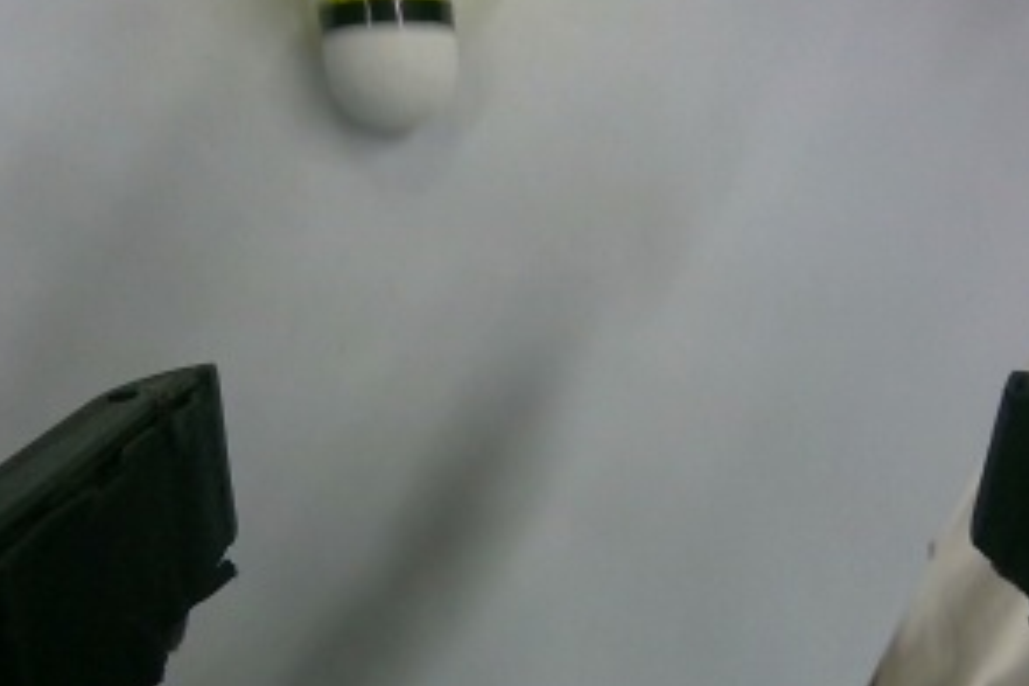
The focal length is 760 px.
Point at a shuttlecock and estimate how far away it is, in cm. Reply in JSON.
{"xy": [390, 47], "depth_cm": 14.1}
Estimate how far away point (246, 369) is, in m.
0.159
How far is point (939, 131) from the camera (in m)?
0.195
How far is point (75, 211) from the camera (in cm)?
15.2
